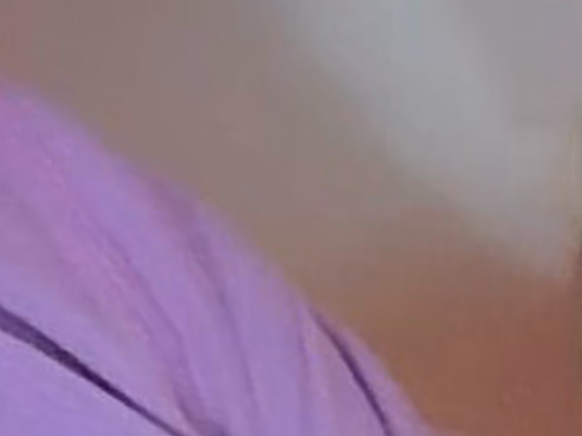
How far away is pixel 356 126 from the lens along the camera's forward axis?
2.570 feet

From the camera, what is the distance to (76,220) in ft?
0.69

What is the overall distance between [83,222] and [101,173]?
0.039 ft

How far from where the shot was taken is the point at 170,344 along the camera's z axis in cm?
21.3

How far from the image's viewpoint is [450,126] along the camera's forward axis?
2.500 feet

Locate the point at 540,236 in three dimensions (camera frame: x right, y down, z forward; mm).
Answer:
(153, 11, 763)

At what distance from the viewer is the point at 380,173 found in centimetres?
79.2

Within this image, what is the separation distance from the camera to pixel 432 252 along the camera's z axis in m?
0.80

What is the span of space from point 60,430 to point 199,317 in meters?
0.03

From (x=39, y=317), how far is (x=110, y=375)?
0.58 inches

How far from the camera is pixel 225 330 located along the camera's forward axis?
224 mm

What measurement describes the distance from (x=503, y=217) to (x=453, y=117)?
7.0 cm

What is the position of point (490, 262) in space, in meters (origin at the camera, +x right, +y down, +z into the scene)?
(0.125, 0.028, 0.781)

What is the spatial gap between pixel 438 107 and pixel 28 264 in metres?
0.58

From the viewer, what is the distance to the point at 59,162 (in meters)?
0.21

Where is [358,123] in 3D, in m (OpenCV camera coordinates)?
(0.042, -0.058, 0.781)

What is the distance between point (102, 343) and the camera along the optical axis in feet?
0.67
